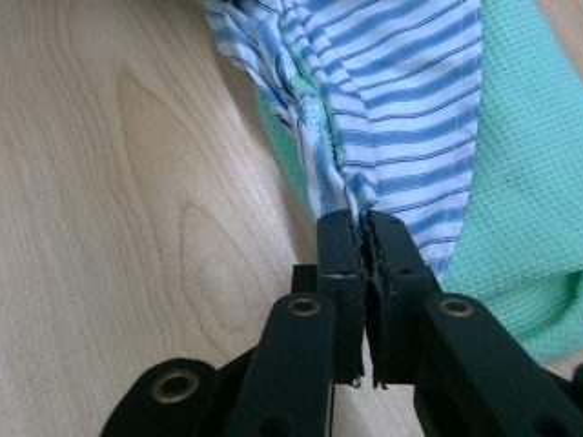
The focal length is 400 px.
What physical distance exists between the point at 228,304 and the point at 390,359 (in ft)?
0.201

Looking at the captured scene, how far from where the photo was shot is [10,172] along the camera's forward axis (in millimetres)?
132

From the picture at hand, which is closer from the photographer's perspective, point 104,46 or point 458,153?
point 458,153

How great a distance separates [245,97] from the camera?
149 mm

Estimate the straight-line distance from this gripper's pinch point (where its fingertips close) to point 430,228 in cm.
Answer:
2.3

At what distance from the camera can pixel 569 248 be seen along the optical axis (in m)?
0.123

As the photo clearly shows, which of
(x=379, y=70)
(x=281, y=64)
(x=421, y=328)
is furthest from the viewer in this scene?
(x=379, y=70)

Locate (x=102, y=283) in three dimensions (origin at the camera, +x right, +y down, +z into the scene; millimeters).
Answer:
(-56, 19, 123)

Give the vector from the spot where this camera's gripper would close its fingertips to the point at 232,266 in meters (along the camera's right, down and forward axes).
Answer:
(-0.037, 0.007, 0.017)

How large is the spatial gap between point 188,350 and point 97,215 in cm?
5.1

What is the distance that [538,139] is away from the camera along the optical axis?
0.137 metres

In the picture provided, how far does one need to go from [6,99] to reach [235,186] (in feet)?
0.269

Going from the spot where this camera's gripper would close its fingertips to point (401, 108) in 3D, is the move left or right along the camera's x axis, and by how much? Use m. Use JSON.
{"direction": "right", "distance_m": 0.019}

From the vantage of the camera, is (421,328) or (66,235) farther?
(66,235)

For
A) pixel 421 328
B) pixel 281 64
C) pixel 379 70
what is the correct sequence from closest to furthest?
pixel 421 328
pixel 281 64
pixel 379 70

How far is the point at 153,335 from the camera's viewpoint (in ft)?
0.392

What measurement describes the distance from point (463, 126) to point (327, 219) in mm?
61

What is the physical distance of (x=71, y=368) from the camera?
11.5 centimetres

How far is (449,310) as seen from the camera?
0.070 meters

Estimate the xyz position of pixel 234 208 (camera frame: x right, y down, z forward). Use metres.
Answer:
(-0.019, -0.003, 0.134)

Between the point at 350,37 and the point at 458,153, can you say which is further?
the point at 350,37

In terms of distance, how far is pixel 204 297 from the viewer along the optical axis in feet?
0.407

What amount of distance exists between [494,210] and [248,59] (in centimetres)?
9.1

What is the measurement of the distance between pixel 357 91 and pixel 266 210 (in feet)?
0.160

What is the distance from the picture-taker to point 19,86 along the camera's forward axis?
14.2 centimetres

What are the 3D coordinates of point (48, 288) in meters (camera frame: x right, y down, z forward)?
(-0.071, 0.021, 0.121)

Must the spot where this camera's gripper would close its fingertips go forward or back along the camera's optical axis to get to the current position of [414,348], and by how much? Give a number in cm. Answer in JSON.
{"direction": "back", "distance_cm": 3.5}
